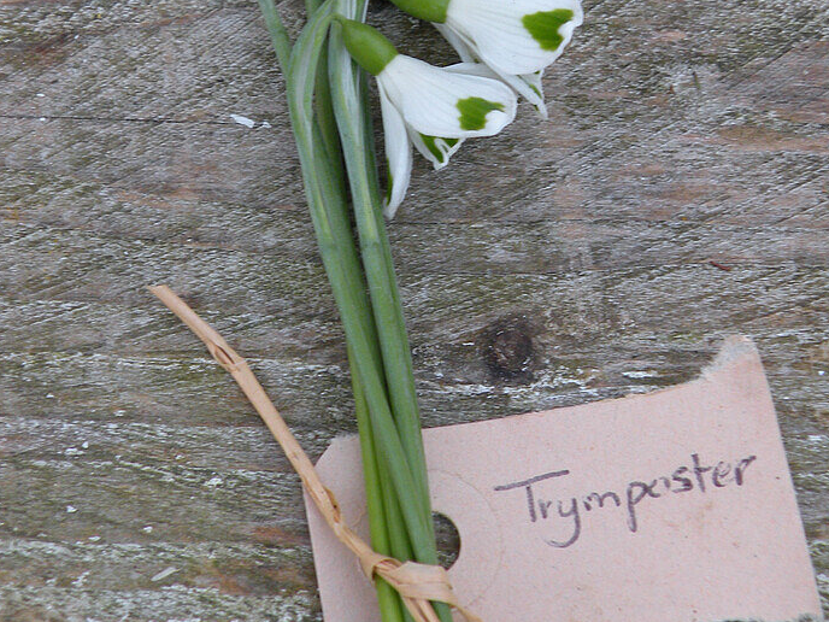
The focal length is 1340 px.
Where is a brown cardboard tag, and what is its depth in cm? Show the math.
Pixel: (599, 520)
Endpoints: (317, 567), (789, 487)
Size in the image = sqrt((789 - 317)^2 + (567 - 487)^2) = 479 px
Physical size: about 8.4 cm
Depth = focal length * physical size / size in the image = 1340 * 8.4 / 479 = 23.5 cm
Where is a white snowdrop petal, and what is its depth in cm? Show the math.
Pixel: (516, 21)
Endpoints: (445, 22), (582, 18)
Size in the image = sqrt((582 - 445)^2 + (22 - 18)^2) = 137 px
Physical size: about 2.2 cm
Depth = focal length * physical size / size in the image = 1340 * 2.2 / 137 = 21.5 cm
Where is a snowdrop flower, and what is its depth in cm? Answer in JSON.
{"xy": [493, 5], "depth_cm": 21.5}
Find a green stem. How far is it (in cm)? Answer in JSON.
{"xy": [282, 51], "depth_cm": 23.2}
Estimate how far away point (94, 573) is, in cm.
23.3
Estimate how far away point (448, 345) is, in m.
0.239
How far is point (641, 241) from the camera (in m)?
0.243
